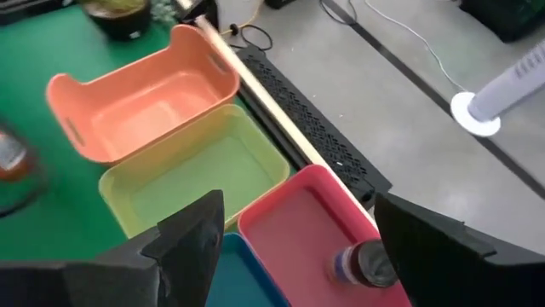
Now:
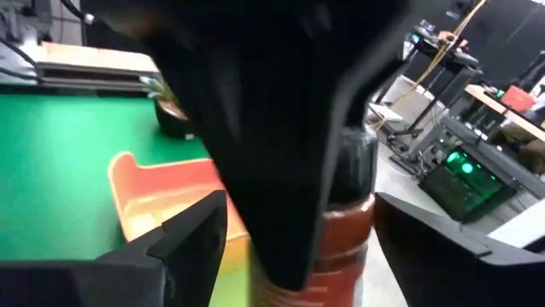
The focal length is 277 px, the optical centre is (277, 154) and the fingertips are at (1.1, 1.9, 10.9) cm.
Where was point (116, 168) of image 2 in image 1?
[52, 93]
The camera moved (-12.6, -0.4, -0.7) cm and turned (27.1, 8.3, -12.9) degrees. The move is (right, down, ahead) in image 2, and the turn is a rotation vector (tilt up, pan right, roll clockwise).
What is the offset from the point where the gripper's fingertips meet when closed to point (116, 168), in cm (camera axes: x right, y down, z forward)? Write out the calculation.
In image 1: (52, 93)
Lens distortion: small
With the camera's turn undone = (52, 93) rotated by (-27.1, -8.3, 12.9) degrees = (-6, 167)
Disparity in x = -6 − 116 = -122 px
Pixels from centre = -6 − 277 = -283 px
Depth = (focal length × move right − pixels from centre × move ahead) / disparity = (277 × (-12.6) − (-283) × (-0.7)) / (-122) = (-3490.2 − 198.1) / (-122) = -3688.3 / (-122) = 30.2 cm
Right of the camera ≈ -17.8 cm
Down from the camera ≈ 1.5 cm
Offset = (right, down, depth) − fingertips = (-17.8, 1.5, 30.2) − (1.1, 1.9, 10.9) = (-18.9, -0.4, 19.3) cm
Between the fingers? no
